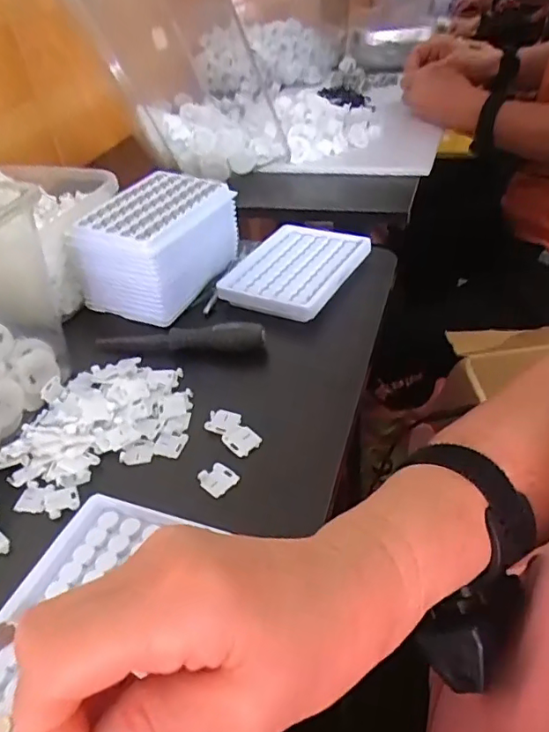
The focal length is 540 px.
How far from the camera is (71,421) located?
0.374 meters

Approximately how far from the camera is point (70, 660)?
15.1 cm

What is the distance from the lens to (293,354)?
46.8 centimetres

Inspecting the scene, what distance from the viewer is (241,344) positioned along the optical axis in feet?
1.449

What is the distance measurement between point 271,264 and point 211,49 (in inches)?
28.48

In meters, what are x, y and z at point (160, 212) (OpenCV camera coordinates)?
(-0.096, -0.130, 0.467)

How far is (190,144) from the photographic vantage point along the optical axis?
64.1 cm

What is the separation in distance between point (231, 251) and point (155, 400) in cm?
19.8

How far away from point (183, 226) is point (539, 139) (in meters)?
0.479

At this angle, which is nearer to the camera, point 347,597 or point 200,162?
point 347,597

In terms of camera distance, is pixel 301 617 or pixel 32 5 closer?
pixel 301 617

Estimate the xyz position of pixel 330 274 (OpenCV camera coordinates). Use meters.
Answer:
(0.050, -0.083, 0.494)

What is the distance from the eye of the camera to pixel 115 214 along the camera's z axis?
0.468 meters

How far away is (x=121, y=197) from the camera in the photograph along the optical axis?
48.9 cm

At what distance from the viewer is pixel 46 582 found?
0.947ft

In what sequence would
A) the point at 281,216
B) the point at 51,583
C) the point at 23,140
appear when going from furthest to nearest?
1. the point at 23,140
2. the point at 281,216
3. the point at 51,583

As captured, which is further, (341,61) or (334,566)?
(341,61)

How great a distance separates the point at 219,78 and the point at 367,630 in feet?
3.520

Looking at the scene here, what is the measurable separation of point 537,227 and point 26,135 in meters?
0.732

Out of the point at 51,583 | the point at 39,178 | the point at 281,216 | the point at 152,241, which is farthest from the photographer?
the point at 281,216

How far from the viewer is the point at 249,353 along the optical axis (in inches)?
17.56

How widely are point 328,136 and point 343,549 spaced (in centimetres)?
63.3

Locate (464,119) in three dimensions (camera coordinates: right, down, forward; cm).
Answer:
(28.8, -37.2, 82.6)
